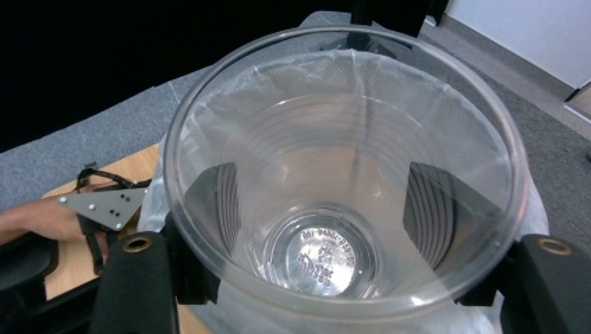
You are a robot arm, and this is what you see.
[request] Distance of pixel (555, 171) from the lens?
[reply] That's 116 centimetres.
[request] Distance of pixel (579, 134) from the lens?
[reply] That's 125 centimetres.
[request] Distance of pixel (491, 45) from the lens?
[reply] That's 151 centimetres.
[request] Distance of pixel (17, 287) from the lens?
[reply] That's 41 centimetres.
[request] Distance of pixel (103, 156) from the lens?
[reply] That's 132 centimetres.
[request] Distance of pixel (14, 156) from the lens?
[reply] That's 133 centimetres.
